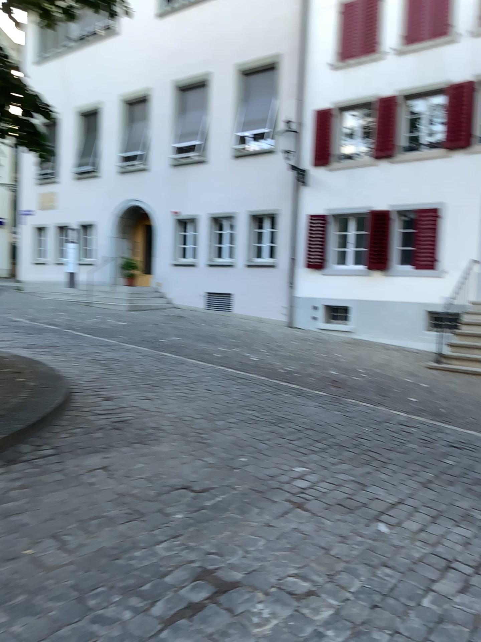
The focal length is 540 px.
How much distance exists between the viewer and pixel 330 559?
2.68 meters

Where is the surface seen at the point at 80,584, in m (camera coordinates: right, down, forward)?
(-0.66, 1.12, 2.23)

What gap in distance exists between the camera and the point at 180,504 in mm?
3146

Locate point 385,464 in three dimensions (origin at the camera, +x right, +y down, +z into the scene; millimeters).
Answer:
(1211, 1241, 4434)

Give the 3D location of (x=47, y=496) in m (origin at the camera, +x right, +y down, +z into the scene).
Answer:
(-1.08, 1.03, 3.02)

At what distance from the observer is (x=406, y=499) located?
3.67 metres

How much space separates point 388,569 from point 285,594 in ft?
2.05

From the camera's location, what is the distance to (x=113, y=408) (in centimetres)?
493

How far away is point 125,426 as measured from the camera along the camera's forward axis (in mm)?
4484

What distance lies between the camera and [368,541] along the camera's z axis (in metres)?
2.93

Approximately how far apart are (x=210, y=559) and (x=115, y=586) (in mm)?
498

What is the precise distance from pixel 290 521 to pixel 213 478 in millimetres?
709

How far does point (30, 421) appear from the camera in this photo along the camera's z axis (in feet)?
13.5

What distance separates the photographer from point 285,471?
3.95 m

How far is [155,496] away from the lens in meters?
3.20
